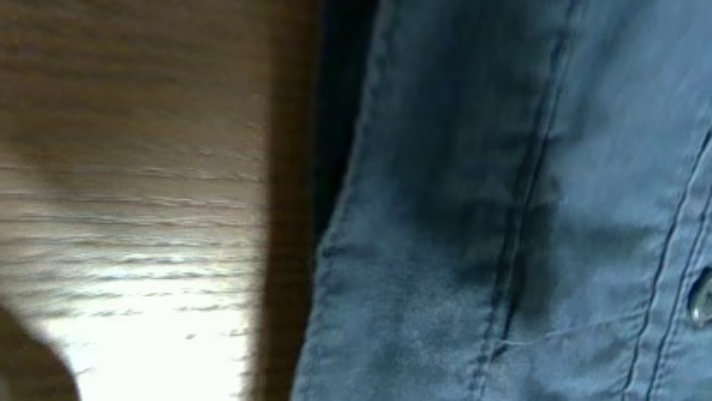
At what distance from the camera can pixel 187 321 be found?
0.102m

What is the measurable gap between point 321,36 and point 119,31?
32 millimetres

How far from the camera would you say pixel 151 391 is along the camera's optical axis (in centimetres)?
10.2

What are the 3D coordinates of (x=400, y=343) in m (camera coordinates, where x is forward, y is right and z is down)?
(0.115, 0.009, 0.030)

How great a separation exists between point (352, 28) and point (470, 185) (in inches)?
1.52

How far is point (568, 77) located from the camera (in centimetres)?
11.4

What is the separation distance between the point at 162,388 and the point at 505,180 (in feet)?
0.258

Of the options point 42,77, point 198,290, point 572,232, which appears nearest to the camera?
point 42,77

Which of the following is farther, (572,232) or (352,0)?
(572,232)

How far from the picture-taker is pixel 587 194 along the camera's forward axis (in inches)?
4.86

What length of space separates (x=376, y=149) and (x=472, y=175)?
0.022 meters

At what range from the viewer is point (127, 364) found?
98 mm

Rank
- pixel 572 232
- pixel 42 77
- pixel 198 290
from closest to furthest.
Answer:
1. pixel 42 77
2. pixel 198 290
3. pixel 572 232

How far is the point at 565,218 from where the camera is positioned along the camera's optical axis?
0.122m

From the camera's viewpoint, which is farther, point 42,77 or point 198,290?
point 198,290

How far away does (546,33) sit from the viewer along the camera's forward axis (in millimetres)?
109

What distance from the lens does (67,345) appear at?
9.3cm

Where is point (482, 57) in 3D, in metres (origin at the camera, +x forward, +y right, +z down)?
(0.105, 0.023, -0.026)

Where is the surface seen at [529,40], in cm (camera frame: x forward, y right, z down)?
(10.8, 3.3, -3.0)

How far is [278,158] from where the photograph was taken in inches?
4.00

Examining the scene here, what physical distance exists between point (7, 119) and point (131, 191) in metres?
0.020

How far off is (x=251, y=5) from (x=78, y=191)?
0.040 metres

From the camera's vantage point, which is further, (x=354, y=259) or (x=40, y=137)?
(x=354, y=259)
